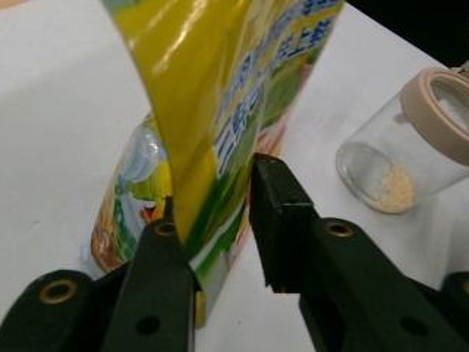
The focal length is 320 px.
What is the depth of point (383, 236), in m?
0.255
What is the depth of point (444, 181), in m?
0.225
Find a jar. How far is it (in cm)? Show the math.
Position in the image: (434, 137)
Endpoints: (385, 105), (456, 182)
Size in the image = sqrt((456 - 385)^2 + (182 - 105)^2) = 105 px
Physical size: about 7.2 cm
Depth = focal length * physical size / size in the image = 320 * 7.2 / 105 = 21.9 cm
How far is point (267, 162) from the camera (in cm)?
9.8
